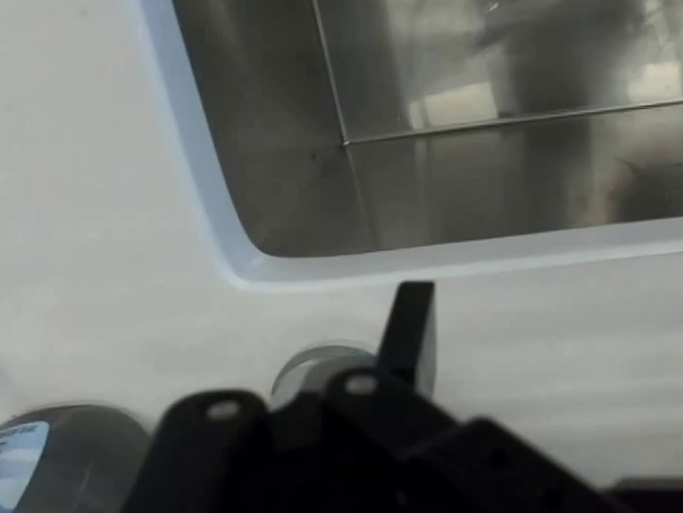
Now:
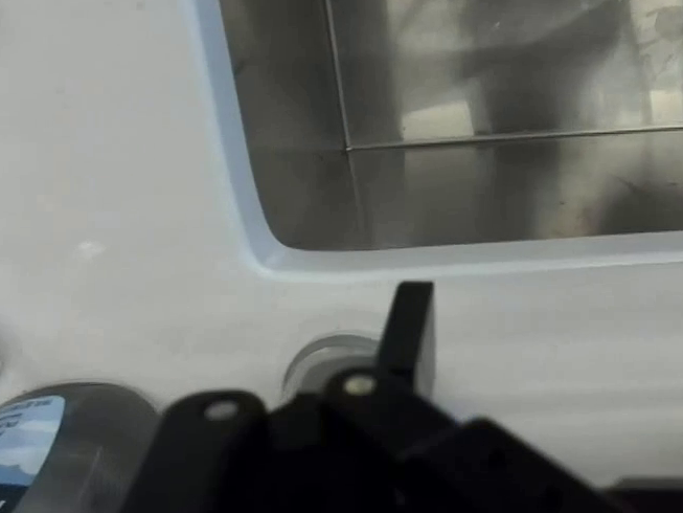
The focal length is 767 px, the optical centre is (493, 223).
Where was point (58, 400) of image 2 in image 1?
[42, 426]
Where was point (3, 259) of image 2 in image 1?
out of view
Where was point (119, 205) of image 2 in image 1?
[87, 223]
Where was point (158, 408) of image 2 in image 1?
[148, 423]
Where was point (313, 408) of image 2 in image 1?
on the gripper
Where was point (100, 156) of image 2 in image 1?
[63, 173]
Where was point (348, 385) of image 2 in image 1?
on the gripper
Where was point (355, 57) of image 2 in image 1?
[345, 47]
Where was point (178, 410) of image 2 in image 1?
on the gripper
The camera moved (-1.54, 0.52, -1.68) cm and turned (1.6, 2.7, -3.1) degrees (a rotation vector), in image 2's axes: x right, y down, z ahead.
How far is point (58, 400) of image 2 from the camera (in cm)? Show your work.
In image 1: (42, 426)
Lens distortion: small
With the camera's turn undone = (42, 426) rotated by (-1.6, -2.7, 3.1) degrees = (-23, 429)
Disparity in x = -23 - 58 = -81 px
Pixels from centre = -23 - 493 = -516 px
Depth = (focal length · move right - pixels from centre · move ahead) / disparity = (767 · (-1.54) - (-516) · (-1.68)) / (-81) = (-1181.18 - 866.88) / (-81) = -2048.06 / (-81) = 25.3 cm
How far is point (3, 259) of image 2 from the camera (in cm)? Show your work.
In image 1: out of view, so can't triangulate
Estimated depth ≈ 25.1 cm
